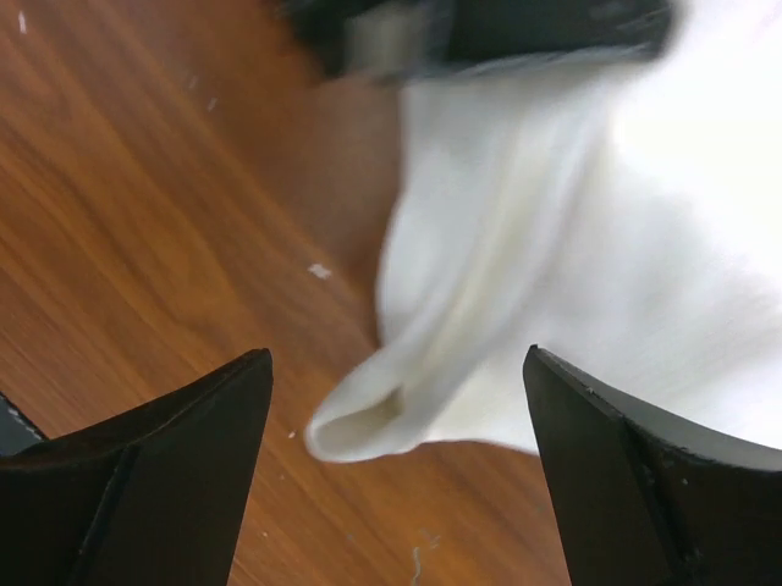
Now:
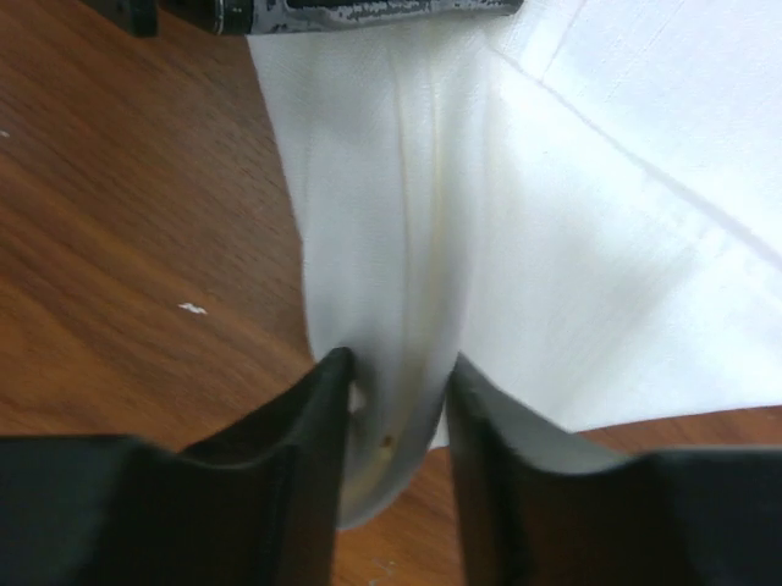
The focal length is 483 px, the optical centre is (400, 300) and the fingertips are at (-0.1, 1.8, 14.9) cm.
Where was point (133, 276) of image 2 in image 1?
[280, 235]
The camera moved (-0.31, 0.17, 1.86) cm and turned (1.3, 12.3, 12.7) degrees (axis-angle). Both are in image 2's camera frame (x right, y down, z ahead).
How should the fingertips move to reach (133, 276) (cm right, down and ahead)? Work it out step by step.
Same point in image 1: (280, 235)
Lens distortion: small, but the point shifts too little to triangulate reliably
Depth ≈ 15.9 cm
Right of the camera = (x - centre x) × depth / focal length = (133 - 400) × 15.9 / 483 = -8.8 cm
Down from the camera = (y - centre y) × depth / focal length = (276 - 300) × 15.9 / 483 = -0.8 cm
From the fingertips = (right, down, depth) - fingertips = (-8.8, -0.8, 15.9) - (-0.1, 1.8, 14.9) = (-8.7, -2.6, 1.0) cm
Would the fingertips close on that exact spot? no
